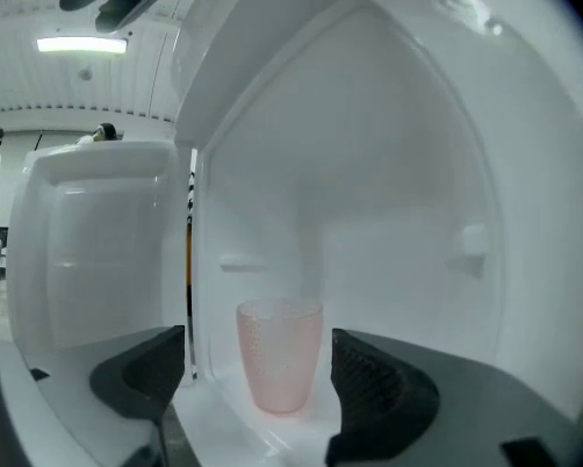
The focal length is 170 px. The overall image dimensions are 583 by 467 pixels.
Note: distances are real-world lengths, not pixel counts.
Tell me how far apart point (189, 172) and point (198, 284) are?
5.74 inches

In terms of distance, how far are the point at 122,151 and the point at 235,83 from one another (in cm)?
18.9

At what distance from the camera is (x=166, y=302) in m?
0.172

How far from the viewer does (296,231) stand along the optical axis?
27.0 centimetres

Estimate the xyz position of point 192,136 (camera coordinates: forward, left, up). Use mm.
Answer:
(199, 131, 137)

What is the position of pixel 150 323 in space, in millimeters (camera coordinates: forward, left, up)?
(166, 182, -120)

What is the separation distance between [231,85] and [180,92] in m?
3.303

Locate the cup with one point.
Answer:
[281, 357]

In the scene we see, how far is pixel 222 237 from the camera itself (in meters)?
0.200

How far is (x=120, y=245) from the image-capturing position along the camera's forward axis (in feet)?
0.553

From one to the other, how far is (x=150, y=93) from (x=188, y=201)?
3.448 m

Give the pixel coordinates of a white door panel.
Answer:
(88, 248)

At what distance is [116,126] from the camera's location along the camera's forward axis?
6.146 feet

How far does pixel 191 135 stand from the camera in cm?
19.7

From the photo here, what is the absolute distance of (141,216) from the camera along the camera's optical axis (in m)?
0.181

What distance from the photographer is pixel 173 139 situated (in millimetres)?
195
